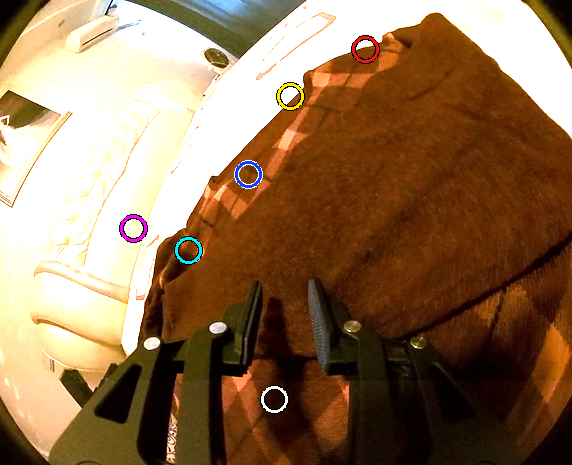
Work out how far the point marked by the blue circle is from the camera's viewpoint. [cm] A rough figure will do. 20
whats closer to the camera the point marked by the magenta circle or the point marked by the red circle point marked by the red circle
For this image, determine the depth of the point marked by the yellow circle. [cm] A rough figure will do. 21
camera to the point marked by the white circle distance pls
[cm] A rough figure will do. 9
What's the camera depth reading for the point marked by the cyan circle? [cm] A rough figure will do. 24
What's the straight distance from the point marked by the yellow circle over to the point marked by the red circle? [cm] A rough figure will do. 11
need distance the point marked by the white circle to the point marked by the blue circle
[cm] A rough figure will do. 18
